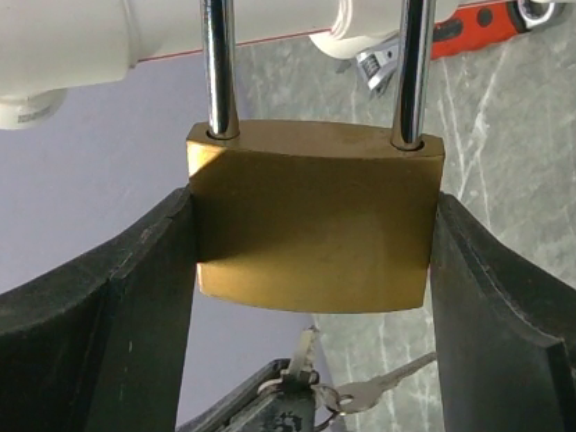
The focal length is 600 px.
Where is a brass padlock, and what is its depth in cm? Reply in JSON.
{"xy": [315, 192], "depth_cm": 13.3}
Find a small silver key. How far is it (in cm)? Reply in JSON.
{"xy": [361, 395], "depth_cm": 19.5}
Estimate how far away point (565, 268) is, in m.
0.399
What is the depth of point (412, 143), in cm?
13.3
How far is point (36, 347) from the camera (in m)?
0.064
